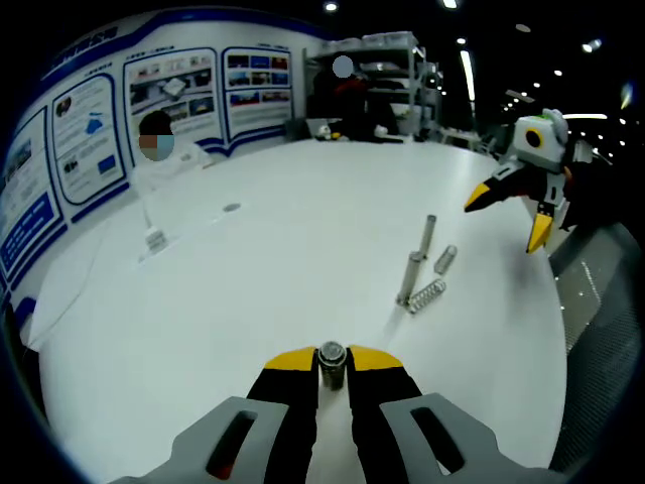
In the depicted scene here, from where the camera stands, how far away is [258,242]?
296 millimetres

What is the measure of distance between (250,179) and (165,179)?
2.406 feet

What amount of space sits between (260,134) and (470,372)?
8.421 ft

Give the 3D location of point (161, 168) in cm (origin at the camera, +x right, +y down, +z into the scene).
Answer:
(-90.3, -42.9, 85.5)

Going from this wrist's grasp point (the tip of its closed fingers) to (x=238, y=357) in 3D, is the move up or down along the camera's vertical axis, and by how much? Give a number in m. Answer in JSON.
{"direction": "down", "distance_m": 0.036}

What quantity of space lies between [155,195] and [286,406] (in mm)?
863

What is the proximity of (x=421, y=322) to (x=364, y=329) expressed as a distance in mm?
56

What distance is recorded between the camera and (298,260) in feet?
0.85

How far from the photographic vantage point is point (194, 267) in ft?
0.83

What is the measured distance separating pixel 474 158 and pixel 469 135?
4.36 m

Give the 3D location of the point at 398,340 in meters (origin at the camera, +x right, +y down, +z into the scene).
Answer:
(0.062, 0.081, 0.165)

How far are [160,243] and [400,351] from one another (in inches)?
14.73

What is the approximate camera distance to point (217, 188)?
532 mm

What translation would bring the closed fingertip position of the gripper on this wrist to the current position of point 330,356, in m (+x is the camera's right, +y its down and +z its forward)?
(-0.002, 0.000, -0.011)

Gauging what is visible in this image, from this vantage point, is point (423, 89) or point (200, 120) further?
point (423, 89)

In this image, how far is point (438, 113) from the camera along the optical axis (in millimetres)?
2612

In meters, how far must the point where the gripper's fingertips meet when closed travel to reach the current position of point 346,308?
0.09

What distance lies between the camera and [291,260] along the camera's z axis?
0.857ft

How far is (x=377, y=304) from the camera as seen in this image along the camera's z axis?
0.20 m

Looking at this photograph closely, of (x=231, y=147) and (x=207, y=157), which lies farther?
(x=231, y=147)

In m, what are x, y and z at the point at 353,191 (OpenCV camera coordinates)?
(0.057, -0.120, 0.446)

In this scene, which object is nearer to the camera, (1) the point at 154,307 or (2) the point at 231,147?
(1) the point at 154,307

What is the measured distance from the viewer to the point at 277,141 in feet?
7.62

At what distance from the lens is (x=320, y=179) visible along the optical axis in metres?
0.52

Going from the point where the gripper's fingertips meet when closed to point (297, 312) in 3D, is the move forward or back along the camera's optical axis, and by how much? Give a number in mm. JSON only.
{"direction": "forward", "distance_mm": 81}

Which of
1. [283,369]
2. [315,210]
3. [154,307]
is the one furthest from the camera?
[315,210]

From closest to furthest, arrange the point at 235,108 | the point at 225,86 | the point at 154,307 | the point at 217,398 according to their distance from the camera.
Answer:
1. the point at 217,398
2. the point at 154,307
3. the point at 225,86
4. the point at 235,108
